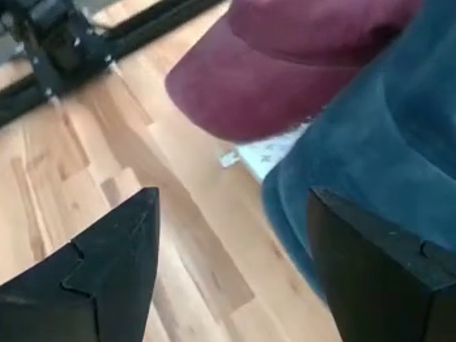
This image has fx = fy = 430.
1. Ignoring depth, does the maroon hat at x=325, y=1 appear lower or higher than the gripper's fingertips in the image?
higher
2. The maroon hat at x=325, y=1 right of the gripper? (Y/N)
Y
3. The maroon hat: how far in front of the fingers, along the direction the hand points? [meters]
0.199 m
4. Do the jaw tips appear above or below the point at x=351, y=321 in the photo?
above
